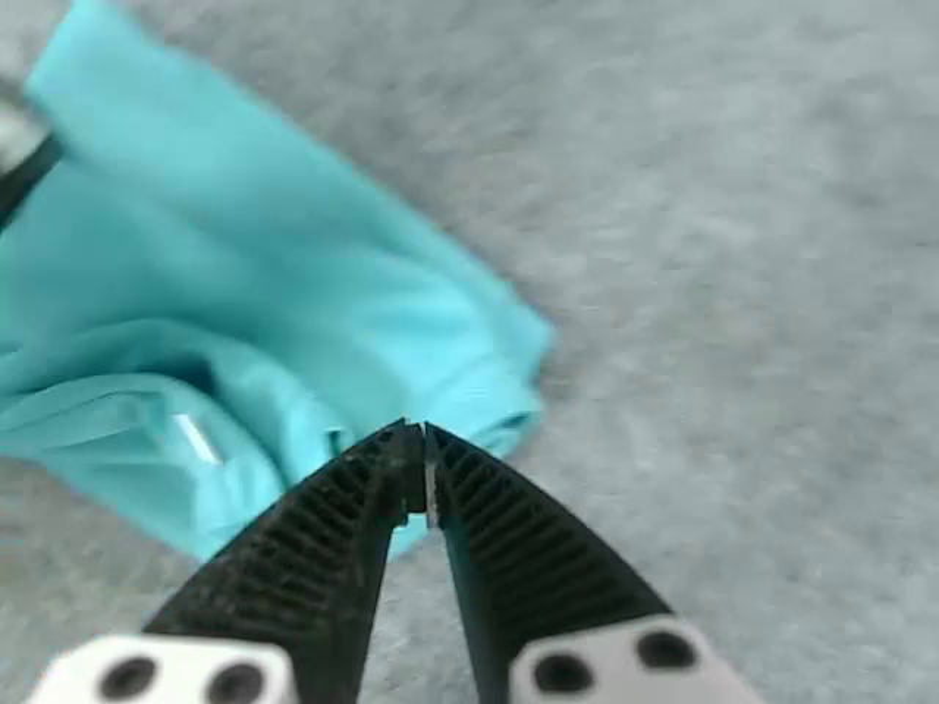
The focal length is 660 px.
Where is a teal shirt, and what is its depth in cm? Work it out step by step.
Location: (248, 323)
Edge pixels: (118, 512), (337, 156)
Span in the image = √((337 - 118)² + (512 - 156)²) = 418 px
Actual span ≈ 14.5 cm
Distance = focal length × actual span / span in the image = 660 × 14.5 / 418 = 22.9 cm
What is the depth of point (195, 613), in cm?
8.3
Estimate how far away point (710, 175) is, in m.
0.223
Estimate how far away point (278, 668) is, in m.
0.073
